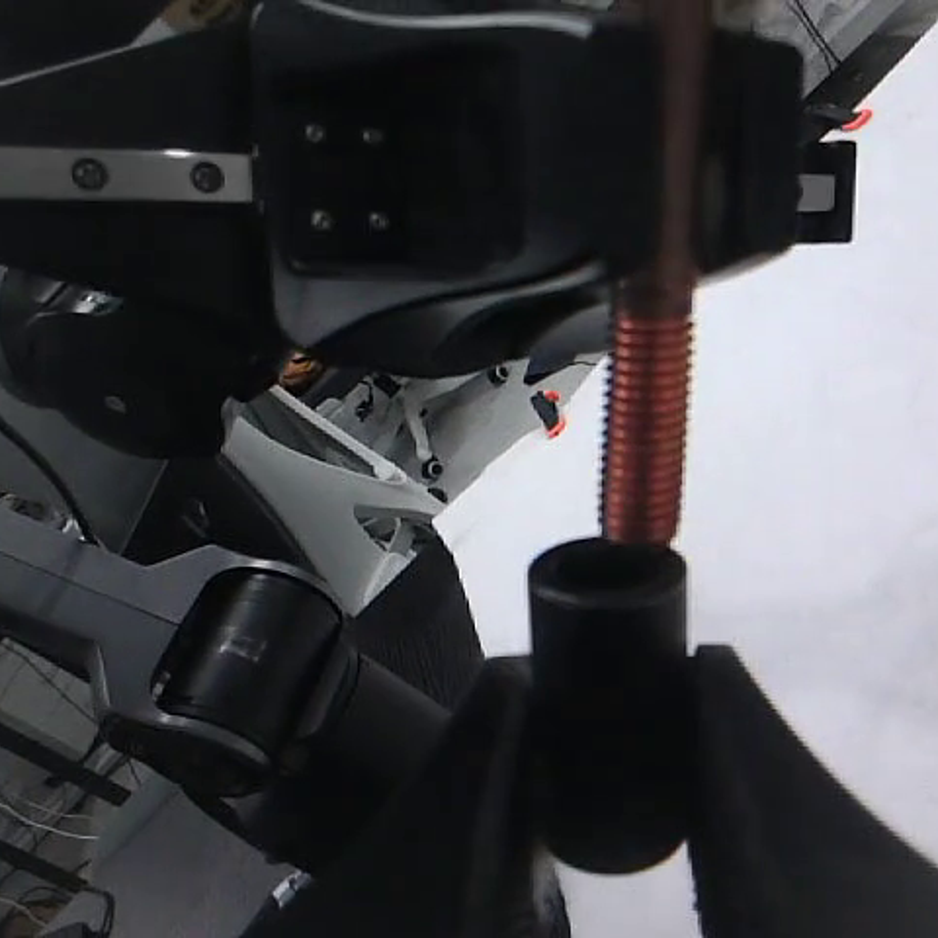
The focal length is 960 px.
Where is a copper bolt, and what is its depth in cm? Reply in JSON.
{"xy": [645, 442], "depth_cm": 10.7}
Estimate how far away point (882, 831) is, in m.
0.078
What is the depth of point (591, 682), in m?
0.101
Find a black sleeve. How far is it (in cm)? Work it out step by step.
Location: (608, 704)
Endpoints: (609, 540), (609, 874)
Apparent size = 874 - 540 = 334 px
Real size ≈ 3.6 cm
Depth = focal length × real size / apparent size = 960 × 3.6 / 334 = 10.3 cm
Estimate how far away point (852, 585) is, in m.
0.420
